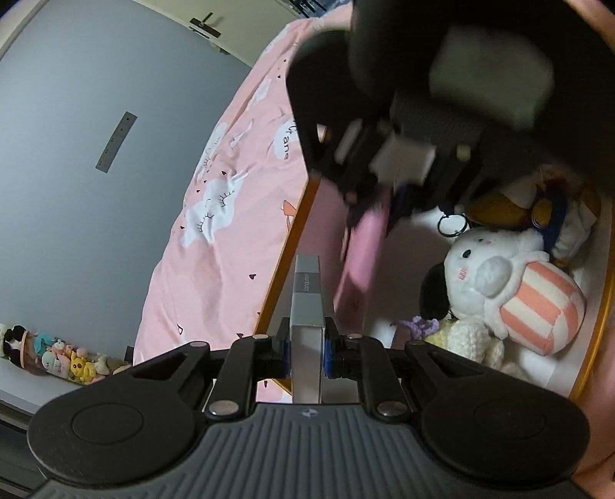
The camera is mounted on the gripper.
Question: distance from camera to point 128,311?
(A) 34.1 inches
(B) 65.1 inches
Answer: (B) 65.1 inches

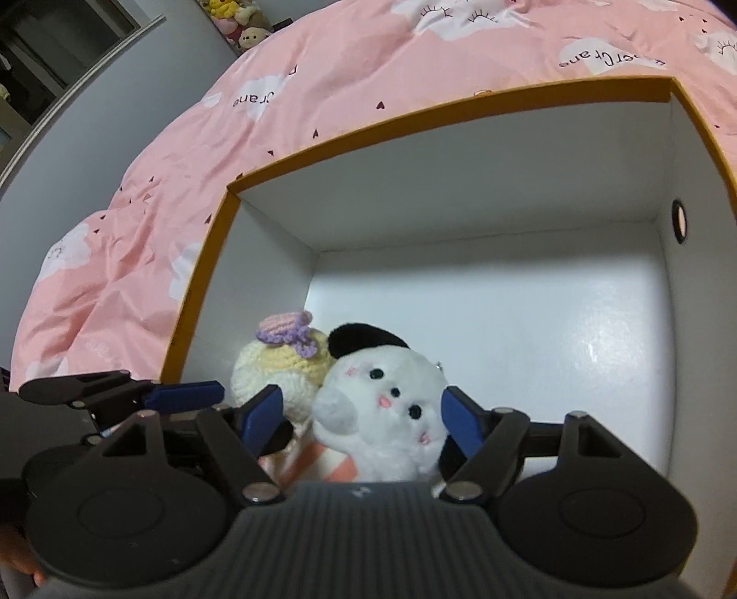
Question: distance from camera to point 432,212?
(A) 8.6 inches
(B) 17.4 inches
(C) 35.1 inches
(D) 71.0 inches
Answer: (A) 8.6 inches

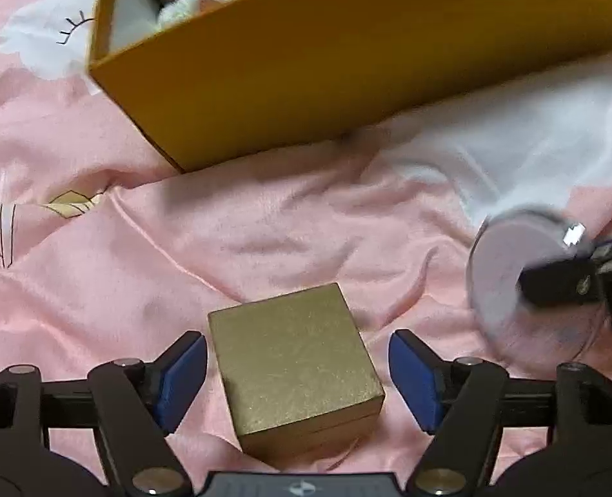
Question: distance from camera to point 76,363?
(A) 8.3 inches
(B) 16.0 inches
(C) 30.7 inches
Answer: (A) 8.3 inches

